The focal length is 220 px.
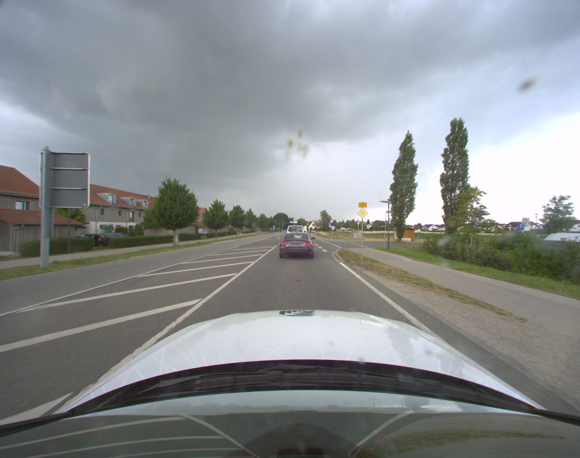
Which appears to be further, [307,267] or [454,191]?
[454,191]

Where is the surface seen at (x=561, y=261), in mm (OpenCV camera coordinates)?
(10773, 1335, 8738)

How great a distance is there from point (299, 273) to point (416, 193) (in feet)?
94.0

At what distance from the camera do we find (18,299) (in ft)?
16.3

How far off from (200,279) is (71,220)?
23379 millimetres

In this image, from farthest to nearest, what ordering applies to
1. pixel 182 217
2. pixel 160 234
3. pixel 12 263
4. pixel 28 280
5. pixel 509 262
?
pixel 160 234 > pixel 182 217 > pixel 12 263 > pixel 509 262 > pixel 28 280

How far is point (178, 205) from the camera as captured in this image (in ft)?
74.7

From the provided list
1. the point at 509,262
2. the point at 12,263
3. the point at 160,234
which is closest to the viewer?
the point at 509,262

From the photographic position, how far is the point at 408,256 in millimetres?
13841

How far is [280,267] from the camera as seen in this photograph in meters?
8.66

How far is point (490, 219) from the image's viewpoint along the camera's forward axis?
1481 centimetres

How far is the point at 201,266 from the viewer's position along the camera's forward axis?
903cm

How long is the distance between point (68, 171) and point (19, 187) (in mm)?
29398

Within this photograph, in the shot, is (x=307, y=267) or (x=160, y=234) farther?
(x=160, y=234)

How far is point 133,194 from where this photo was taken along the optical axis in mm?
52504

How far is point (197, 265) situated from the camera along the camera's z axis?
30.6 ft

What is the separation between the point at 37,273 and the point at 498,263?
2176cm

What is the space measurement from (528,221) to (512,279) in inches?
883

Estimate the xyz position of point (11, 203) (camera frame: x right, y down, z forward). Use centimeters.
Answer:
(-3464, -288, 2659)

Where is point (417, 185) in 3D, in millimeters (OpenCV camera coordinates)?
(16838, -5689, 29488)

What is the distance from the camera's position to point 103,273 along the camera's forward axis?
7.87 m

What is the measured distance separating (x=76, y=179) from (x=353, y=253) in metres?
15.9

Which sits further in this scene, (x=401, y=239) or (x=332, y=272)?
(x=401, y=239)
